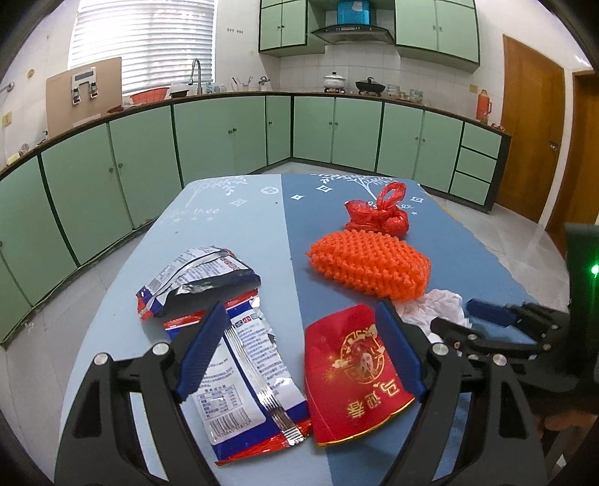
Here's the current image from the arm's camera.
Query: Work out how far the spot at pixel x=409, y=177 is from the spot at pixel x=326, y=320. [centimeters]
Result: approx. 208.3 cm
Query: Work out how far the spot at pixel x=263, y=65 is from the spot at pixel x=198, y=185. [centimeters]
Result: approx. 261.6 cm
Query: Work out how far the spot at pixel x=154, y=192 is from the spot at pixel x=421, y=222. [centimeters]
Result: approx. 142.1 cm
Query: How far does the camera sit from the spot at pixel x=289, y=126? [centimeters]
Result: approx. 216.5 cm
Query: What's the camera's distance to the spot at pixel x=421, y=222? [centimeters]
Result: approx. 33.9 cm
